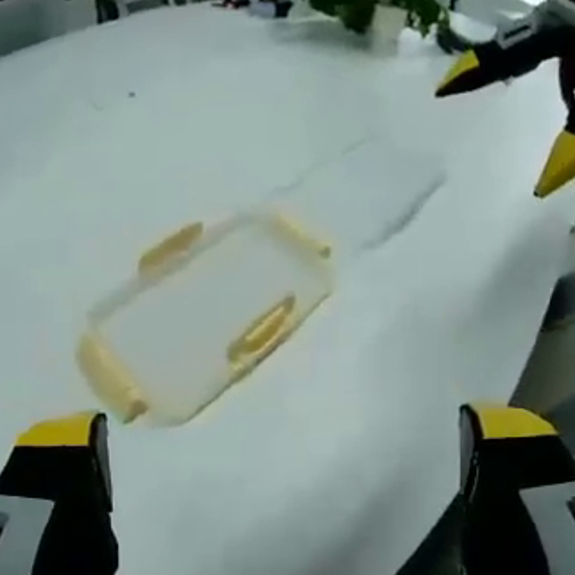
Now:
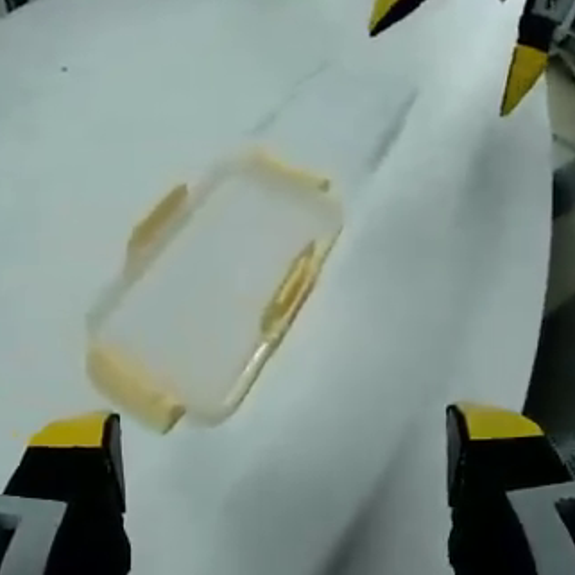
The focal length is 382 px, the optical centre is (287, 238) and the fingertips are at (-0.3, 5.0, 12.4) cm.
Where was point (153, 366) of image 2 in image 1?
[132, 366]
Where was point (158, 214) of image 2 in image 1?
[171, 243]
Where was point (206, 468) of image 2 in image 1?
[152, 459]
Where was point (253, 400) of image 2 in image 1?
[211, 413]
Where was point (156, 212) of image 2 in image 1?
[170, 241]
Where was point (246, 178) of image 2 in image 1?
[261, 229]
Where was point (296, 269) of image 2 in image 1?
[271, 316]
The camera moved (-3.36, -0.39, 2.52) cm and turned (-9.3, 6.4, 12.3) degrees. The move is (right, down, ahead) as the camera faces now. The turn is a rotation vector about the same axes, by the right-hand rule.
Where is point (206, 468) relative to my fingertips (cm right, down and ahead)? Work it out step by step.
In image 1: (152, 459)
Lens distortion: too large to triangulate
Depth ≈ 17.0 cm
Right of the camera ≈ -4.2 cm
Down from the camera ≈ 12.0 cm
Offset = (right, down, depth) - fingertips = (-4.2, 12.0, 17.0) - (-0.3, 5.0, 12.4) = (-3.9, 7.0, 4.6) cm
Between the fingers? no
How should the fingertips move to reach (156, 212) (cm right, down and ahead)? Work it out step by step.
In image 1: (170, 241)
Lens distortion: small
Without the rotation = (170, 241) rotated by (9.3, -6.4, -12.3) degrees = (117, 209)
Parallax in x = 117 - 156 = -39 px
Pixels from centre = 117 - 287 = -170 px
Depth = (focal length * move right - pixels from centre * move ahead) / parallax = (382 * (-3.36) - (-170) * 2.52) / (-39) = (-1283.52 - (-428.4)) / (-39) = -855.12 / (-39) = 21.9 cm
Right of the camera ≈ -7.8 cm
Down from the camera ≈ -1.6 cm
Offset = (right, down, depth) - fingertips = (-7.8, -1.6, 21.9) - (-0.3, 5.0, 12.4) = (-7.5, -6.6, 9.5) cm
Between the fingers? no
